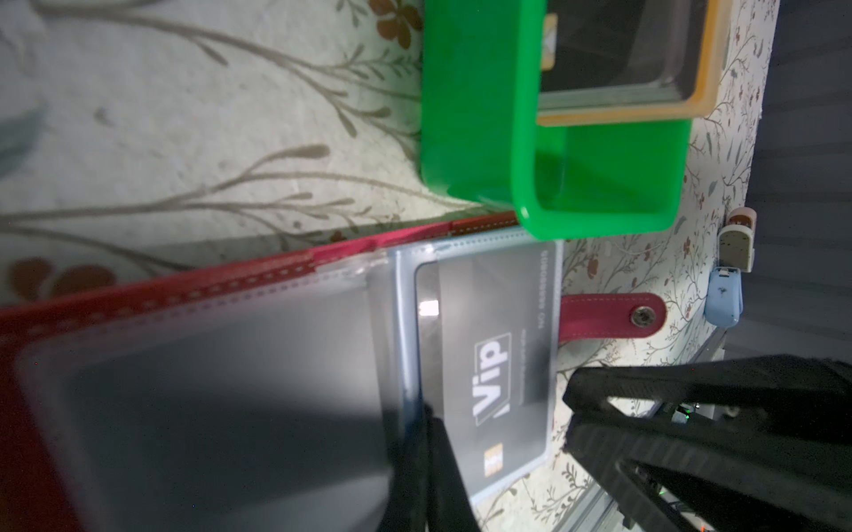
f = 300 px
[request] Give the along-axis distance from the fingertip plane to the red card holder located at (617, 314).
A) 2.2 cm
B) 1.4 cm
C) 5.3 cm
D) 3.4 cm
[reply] C
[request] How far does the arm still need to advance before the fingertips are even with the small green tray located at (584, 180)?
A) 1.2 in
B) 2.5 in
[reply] B
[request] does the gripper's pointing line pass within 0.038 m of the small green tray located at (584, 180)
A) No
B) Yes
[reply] A
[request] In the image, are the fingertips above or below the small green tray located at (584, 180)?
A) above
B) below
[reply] B
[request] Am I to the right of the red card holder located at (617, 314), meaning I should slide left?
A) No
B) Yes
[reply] A
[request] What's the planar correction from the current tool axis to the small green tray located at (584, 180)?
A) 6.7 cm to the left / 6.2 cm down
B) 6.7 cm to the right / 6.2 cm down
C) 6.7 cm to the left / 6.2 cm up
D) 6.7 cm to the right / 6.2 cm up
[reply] D
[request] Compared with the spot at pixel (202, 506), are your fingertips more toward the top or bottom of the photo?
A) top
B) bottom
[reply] A
